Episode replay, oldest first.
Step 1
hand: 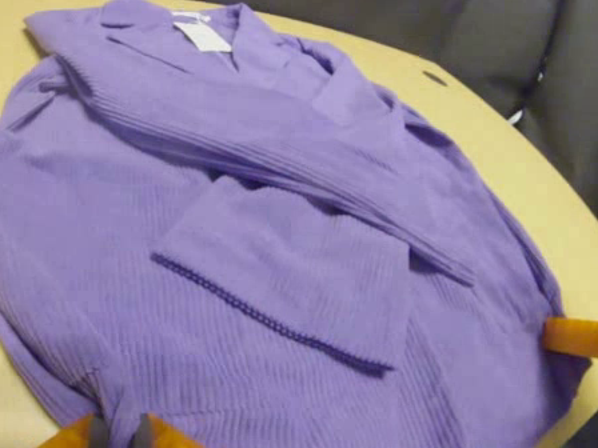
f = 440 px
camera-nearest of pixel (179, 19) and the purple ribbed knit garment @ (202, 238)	purple ribbed knit garment @ (202, 238)
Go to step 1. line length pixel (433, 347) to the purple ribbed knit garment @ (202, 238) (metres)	0.149
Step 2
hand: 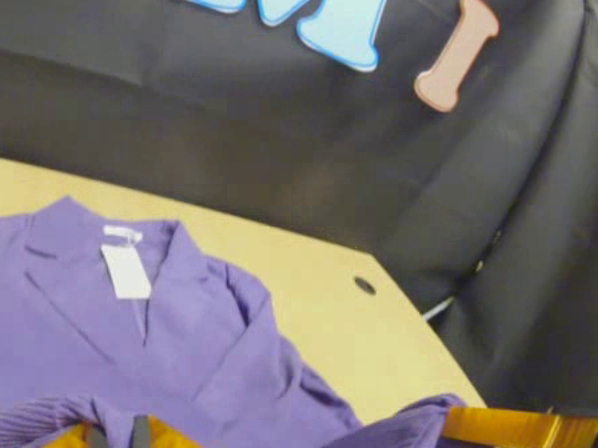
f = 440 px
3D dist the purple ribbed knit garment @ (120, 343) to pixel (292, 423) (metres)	0.214
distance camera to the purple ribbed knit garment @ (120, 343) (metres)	0.393
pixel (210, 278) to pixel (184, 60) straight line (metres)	0.423
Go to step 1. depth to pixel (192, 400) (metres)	0.149
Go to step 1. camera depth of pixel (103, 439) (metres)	0.104
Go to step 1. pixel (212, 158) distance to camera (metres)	0.262
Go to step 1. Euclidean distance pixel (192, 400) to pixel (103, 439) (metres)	0.048
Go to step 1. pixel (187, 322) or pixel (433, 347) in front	pixel (187, 322)
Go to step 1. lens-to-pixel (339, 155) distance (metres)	0.308
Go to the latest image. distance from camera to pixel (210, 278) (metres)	0.593
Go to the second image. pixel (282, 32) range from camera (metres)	0.717
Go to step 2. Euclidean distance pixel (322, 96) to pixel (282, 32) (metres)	0.160
